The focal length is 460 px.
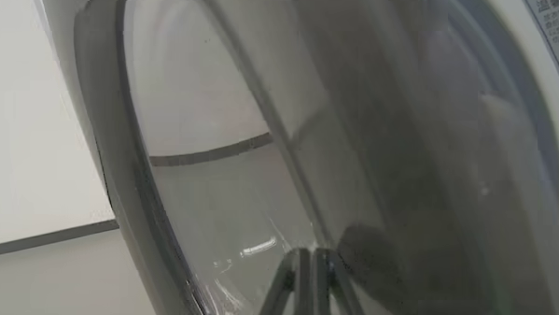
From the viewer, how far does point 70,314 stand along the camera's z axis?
1.14 meters

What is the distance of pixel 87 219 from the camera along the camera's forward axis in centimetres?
161.6

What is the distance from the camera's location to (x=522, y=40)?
0.19 metres

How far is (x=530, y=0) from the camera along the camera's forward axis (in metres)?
0.18

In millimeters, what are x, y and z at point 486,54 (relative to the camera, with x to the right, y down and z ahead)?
(93, -46, 206)

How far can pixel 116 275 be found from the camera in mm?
1286

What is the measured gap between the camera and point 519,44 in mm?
195

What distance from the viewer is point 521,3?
0.19m

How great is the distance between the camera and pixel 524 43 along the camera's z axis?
19.3 centimetres

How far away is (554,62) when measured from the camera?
0.19 metres
